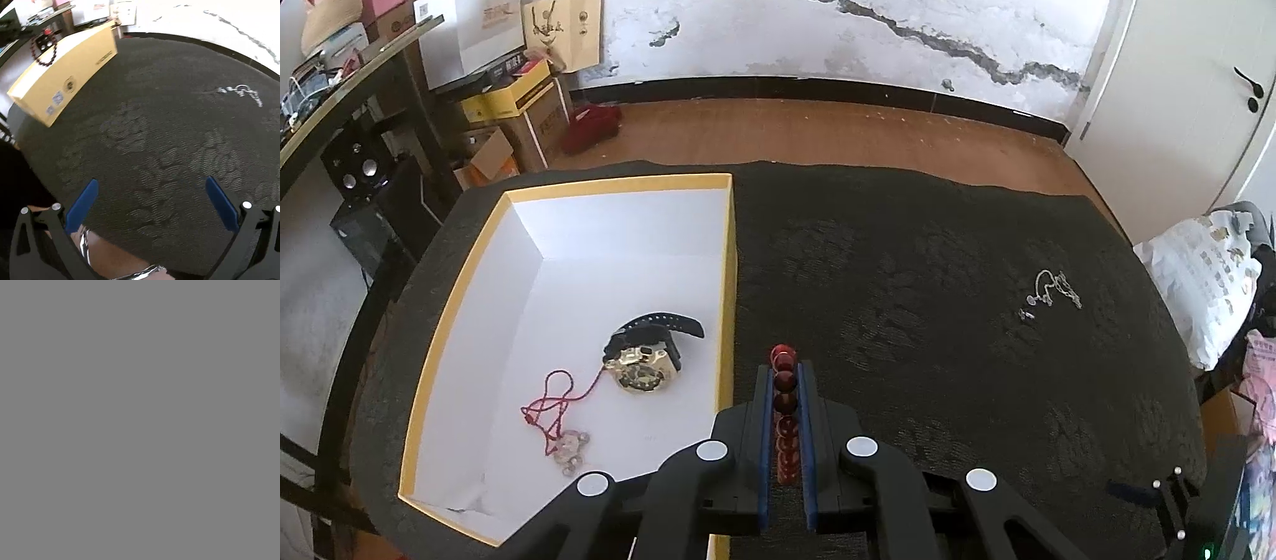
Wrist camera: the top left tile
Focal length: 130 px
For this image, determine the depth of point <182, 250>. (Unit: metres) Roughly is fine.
Looks like 0.12 m.
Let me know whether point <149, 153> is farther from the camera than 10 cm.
Yes.
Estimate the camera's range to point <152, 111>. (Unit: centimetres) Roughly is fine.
The camera is 23 cm from point <152, 111>.
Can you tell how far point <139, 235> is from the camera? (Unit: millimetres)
About 141 mm.
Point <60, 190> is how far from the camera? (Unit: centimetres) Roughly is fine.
Roughly 18 cm from the viewpoint.
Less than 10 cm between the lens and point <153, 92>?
No.
